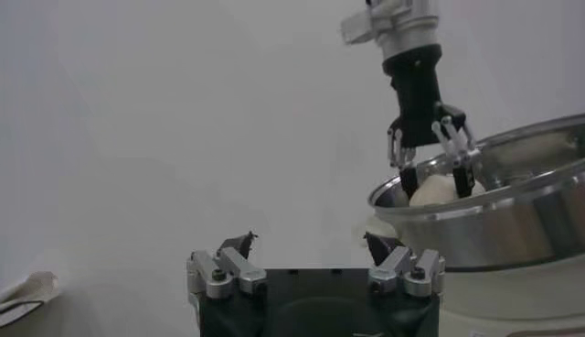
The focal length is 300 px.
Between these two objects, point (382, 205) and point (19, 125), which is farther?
point (19, 125)

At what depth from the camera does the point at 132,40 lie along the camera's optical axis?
60.6 cm

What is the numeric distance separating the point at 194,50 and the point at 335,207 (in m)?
0.449

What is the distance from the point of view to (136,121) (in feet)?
2.023

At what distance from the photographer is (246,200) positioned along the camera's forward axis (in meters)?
0.651

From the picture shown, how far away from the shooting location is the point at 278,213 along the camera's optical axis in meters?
0.660

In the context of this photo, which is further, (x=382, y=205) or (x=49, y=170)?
(x=49, y=170)

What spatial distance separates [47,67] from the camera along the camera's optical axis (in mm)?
592

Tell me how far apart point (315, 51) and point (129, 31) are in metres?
0.385

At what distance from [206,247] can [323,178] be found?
11.61 inches

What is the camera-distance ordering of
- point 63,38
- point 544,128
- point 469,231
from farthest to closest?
point 63,38 > point 544,128 > point 469,231

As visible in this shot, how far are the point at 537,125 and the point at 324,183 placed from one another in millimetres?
383

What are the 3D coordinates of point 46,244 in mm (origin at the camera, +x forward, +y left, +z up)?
(614, 511, -153)

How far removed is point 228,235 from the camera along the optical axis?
0.652m

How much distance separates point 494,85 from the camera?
0.697 m

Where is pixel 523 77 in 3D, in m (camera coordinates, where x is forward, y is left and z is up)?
(0.703, -0.542, 0.218)

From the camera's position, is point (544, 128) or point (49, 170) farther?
point (49, 170)

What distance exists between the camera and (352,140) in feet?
2.197

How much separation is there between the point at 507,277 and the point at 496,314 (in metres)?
0.045

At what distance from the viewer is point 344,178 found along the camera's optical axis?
2.203 ft

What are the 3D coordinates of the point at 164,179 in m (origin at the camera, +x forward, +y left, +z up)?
(0.629, 0.273, -0.019)

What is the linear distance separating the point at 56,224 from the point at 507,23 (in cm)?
109.2

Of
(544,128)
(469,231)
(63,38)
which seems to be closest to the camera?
(469,231)
